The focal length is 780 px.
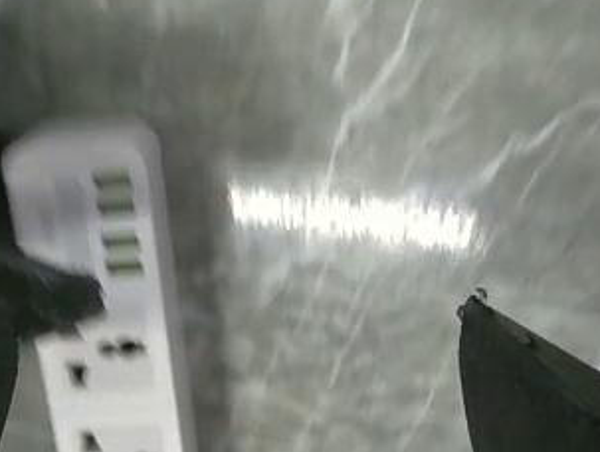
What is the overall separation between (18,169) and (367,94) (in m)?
0.130

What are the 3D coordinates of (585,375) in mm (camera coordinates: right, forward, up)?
(39, 108, -20)

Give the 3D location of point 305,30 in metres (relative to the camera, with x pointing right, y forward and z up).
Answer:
(0.002, 0.253, 0.063)

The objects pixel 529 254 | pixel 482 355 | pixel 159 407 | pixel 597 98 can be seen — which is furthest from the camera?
pixel 159 407

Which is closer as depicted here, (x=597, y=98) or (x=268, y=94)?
(x=597, y=98)

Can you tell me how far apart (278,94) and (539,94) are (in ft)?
0.277

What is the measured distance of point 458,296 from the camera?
0.859 ft

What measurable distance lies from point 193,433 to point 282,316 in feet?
0.236

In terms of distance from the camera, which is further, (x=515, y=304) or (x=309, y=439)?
(x=309, y=439)

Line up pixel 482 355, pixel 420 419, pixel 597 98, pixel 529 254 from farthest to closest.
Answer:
pixel 420 419 → pixel 529 254 → pixel 597 98 → pixel 482 355

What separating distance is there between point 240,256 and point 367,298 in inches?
1.99

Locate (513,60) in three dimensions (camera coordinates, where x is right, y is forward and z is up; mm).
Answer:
(63, 231, 48)

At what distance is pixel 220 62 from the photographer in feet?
0.883

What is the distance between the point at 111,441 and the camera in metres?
0.310

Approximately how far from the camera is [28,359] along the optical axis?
35.7 cm

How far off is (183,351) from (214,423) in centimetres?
3.4

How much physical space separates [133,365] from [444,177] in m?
0.140

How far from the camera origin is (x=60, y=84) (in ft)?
0.983

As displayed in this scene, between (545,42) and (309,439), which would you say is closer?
(545,42)

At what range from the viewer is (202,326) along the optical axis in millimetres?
309

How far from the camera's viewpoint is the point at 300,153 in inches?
10.57

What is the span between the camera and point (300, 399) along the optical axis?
302 mm

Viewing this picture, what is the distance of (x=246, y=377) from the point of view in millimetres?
308
